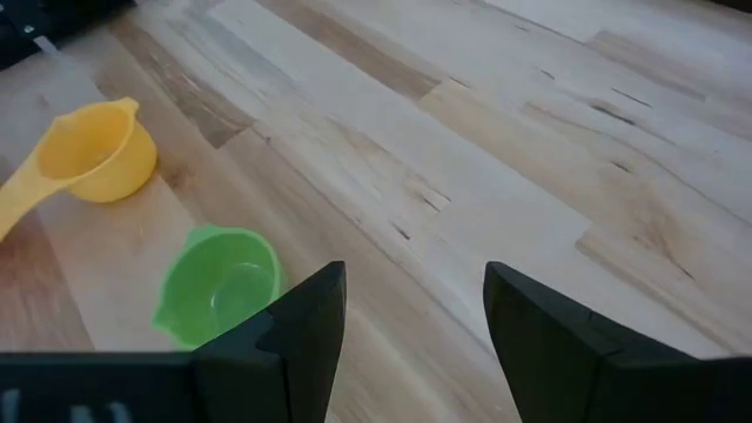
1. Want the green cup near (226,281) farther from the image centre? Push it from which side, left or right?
Right
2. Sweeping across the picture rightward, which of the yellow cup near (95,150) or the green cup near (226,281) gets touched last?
The green cup
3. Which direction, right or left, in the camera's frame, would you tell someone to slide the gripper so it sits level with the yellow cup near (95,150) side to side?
Left
